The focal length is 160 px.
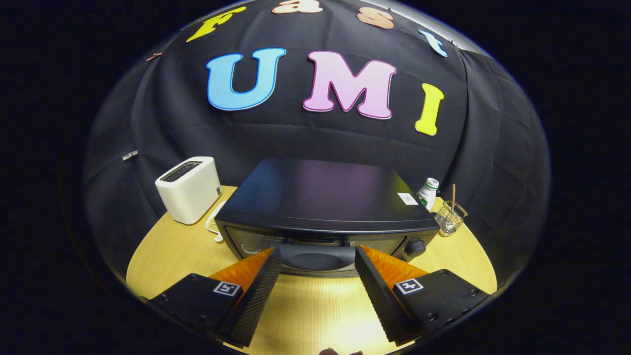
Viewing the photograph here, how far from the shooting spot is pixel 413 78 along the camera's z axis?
0.49 meters

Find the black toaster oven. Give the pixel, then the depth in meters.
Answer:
(320, 197), 0.232 meters

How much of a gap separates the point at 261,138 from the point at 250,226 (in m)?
0.54

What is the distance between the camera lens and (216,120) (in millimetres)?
535

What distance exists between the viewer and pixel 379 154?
2.273 feet

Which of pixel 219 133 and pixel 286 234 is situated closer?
pixel 286 234

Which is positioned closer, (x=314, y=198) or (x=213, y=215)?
(x=314, y=198)

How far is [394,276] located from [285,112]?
0.65 meters

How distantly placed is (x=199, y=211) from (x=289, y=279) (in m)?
0.33

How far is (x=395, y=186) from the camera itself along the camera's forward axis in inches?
11.27

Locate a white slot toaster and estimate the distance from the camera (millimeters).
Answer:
(190, 190), 329 millimeters

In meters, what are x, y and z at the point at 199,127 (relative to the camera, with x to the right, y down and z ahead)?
(-0.528, -0.283, 0.525)

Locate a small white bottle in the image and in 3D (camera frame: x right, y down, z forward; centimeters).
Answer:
[428, 192], at (30.6, 2.6, 38.2)

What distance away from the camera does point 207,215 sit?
38.7 cm

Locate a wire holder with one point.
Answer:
(449, 217)

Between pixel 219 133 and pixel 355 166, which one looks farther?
pixel 219 133

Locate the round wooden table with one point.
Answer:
[168, 251]

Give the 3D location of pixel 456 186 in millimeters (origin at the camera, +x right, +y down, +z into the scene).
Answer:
(846, 19, 735)

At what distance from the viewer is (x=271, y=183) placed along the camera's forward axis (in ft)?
0.83

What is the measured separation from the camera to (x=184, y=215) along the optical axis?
12.46 inches

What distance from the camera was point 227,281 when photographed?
2.97 inches

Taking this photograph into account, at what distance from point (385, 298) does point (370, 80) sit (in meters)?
0.74
